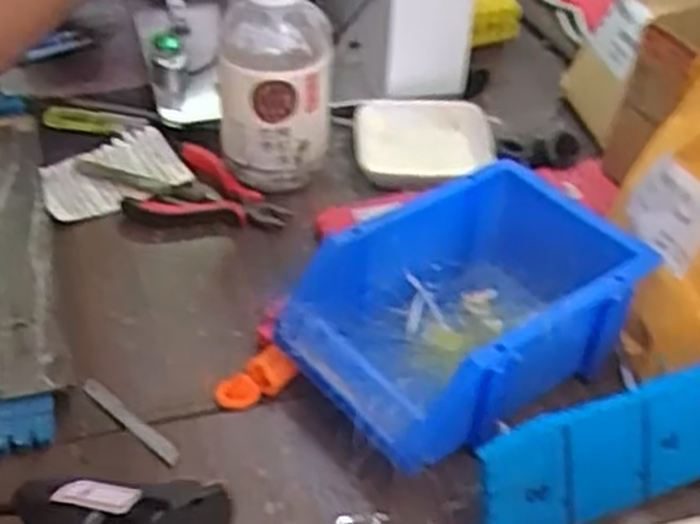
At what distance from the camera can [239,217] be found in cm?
67.5

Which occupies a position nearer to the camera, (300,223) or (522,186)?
(522,186)

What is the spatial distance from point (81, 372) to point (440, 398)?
21.9cm

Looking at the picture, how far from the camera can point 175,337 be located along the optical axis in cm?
58.5

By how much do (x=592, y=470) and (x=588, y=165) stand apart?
1.018 ft

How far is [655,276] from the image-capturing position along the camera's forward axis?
52.5 centimetres

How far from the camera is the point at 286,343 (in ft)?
1.734

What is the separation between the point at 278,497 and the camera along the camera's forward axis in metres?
0.495

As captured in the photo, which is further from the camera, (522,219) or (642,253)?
(522,219)

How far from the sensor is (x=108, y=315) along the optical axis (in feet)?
1.949

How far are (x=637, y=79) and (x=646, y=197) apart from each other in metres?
0.147

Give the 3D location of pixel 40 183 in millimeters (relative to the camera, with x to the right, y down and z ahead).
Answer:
(-230, -59, 691)

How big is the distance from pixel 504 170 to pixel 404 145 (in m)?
0.153

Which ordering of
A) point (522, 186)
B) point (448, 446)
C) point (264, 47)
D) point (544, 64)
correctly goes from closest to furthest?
point (448, 446) → point (522, 186) → point (264, 47) → point (544, 64)

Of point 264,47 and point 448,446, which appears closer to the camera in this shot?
point 448,446

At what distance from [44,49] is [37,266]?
329mm

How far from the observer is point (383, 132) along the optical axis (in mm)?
772

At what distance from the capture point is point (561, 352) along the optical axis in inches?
20.22

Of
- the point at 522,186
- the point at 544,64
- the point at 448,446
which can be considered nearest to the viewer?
the point at 448,446

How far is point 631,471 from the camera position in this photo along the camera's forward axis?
0.480 m

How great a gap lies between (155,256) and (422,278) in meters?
0.189

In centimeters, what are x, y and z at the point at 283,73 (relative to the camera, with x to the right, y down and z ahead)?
(-4.6, -13.1, 65.0)

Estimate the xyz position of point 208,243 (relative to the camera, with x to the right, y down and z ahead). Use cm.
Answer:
(-10.0, -1.3, 66.1)
